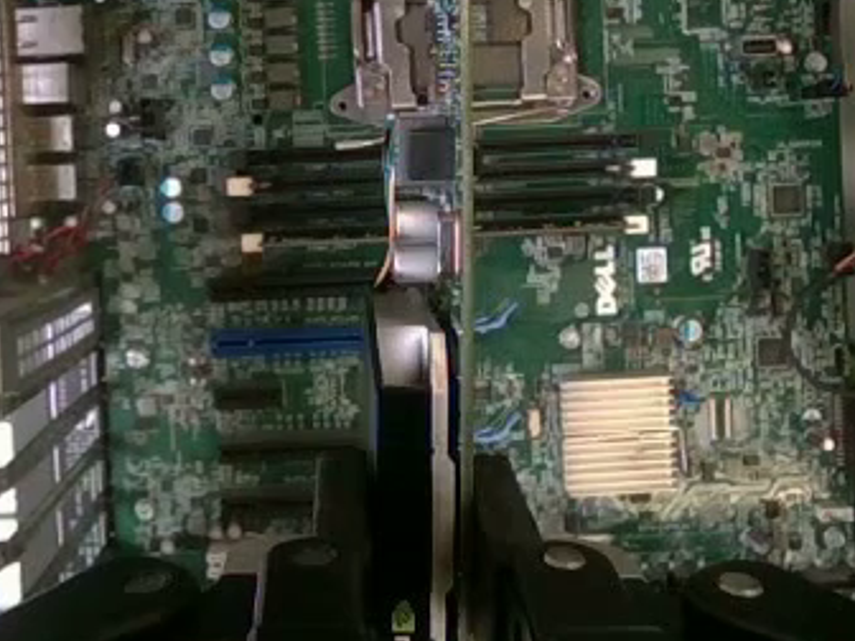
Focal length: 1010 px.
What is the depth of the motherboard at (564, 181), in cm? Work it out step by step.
True span: about 28.7 cm
Opposite edges: (77, 201), (837, 170)
Apparent span = sqrt((837 - 77)^2 + (201 - 170)^2) = 761 px
Depth = focal length * true span / apparent span = 1010 * 28.7 / 761 = 38.1 cm
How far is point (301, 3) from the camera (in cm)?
37.9
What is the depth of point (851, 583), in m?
0.38
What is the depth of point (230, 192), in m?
0.36
